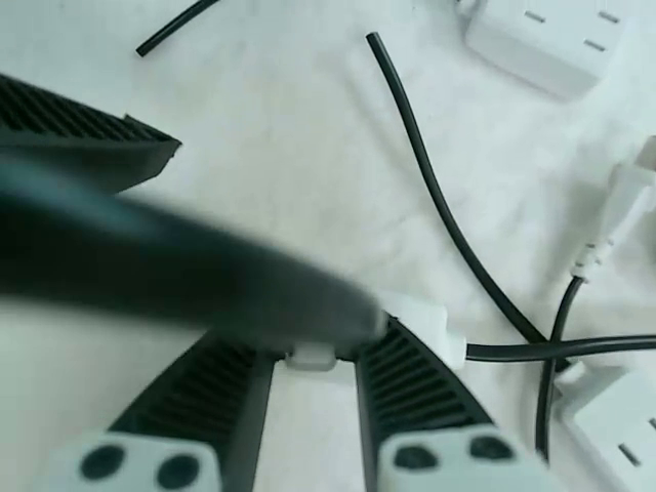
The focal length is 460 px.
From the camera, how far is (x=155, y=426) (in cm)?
8.1

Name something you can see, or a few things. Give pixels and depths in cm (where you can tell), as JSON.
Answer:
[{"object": "white plug", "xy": [416, 319]}, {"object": "socket", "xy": [544, 45], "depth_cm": 15.1}]

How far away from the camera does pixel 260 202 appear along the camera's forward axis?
16.0 cm

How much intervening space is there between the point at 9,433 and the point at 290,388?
0.293ft

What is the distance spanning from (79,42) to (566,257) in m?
0.189

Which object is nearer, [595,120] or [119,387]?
[119,387]

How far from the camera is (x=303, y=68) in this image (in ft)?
0.554

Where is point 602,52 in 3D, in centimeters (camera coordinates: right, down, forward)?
(8.4, -6.2, 14.8)

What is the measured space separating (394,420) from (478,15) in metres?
0.136

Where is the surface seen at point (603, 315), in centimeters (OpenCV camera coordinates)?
(9.0, 2.3, 15.8)

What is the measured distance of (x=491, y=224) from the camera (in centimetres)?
16.2

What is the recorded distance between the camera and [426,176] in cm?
16.1

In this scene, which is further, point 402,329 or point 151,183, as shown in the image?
point 151,183

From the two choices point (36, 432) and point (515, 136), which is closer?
point (36, 432)

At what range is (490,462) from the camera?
0.074m

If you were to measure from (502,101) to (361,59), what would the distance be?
0.054m

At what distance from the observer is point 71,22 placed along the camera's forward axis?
0.551 feet

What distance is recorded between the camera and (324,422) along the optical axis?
14.9cm
